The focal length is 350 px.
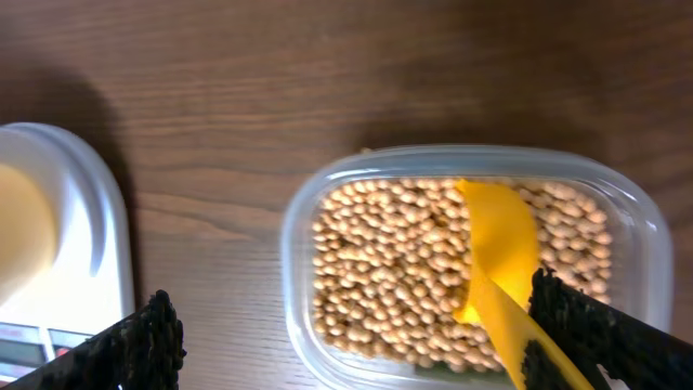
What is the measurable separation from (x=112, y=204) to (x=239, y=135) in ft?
0.356

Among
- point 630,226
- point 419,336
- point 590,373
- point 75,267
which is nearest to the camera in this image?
point 590,373

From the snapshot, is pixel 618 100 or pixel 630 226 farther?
pixel 618 100

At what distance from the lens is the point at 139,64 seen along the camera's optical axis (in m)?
0.258

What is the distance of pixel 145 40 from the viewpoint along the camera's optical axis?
25.5 centimetres

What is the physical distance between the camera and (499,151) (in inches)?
5.70

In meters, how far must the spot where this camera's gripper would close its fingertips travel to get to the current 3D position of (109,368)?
0.053

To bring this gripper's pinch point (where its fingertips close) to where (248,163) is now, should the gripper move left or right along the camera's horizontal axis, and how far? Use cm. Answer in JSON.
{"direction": "left", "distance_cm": 6.6}

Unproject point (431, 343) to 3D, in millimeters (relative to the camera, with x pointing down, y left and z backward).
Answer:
(73, -43, -169)

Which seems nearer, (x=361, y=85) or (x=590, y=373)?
(x=590, y=373)

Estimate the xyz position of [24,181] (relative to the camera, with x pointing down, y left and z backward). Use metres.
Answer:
(-0.008, 0.217, -0.237)

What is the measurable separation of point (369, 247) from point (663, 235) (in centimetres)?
11.8

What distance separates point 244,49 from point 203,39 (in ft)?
0.107

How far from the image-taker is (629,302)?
14.5 cm

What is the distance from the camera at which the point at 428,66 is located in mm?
213

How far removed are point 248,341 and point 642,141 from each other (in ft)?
0.935

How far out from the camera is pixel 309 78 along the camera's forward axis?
0.756 ft

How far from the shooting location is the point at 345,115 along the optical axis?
0.228m

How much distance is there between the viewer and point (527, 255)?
14.0 cm

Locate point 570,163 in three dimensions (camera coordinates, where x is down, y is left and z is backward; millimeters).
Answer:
(-12, -90, -139)

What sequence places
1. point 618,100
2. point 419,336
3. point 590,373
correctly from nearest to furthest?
point 590,373 < point 419,336 < point 618,100

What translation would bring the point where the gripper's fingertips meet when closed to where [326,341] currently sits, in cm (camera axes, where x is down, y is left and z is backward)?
(4.1, 0.8, -8.4)

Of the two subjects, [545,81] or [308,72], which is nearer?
[545,81]

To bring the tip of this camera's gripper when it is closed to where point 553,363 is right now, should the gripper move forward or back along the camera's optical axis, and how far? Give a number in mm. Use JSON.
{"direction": "back", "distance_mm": 24}

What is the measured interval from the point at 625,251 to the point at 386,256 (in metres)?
0.101

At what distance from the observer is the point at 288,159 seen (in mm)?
240

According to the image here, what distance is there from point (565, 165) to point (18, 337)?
411mm
